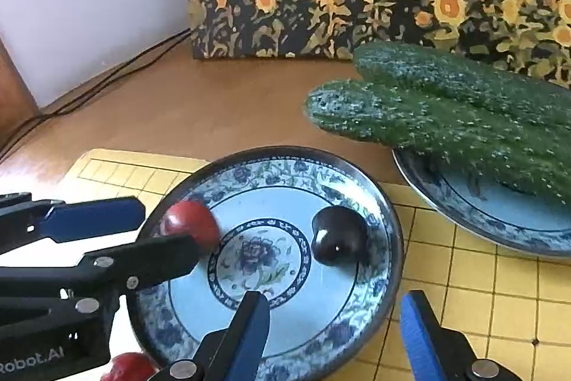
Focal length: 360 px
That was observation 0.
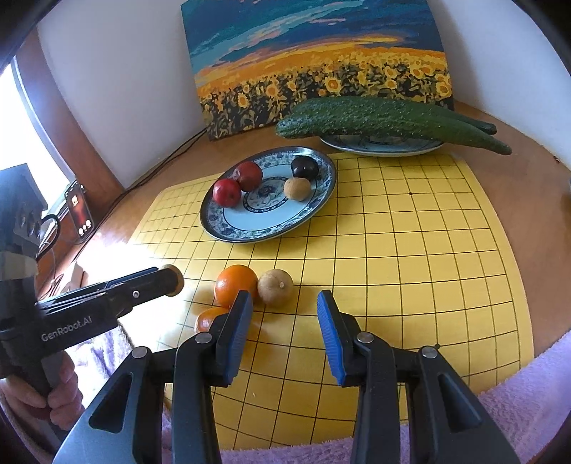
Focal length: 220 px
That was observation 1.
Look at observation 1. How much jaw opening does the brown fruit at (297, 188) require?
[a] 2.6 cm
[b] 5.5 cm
a
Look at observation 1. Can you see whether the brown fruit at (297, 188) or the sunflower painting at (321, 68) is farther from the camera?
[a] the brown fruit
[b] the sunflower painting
b
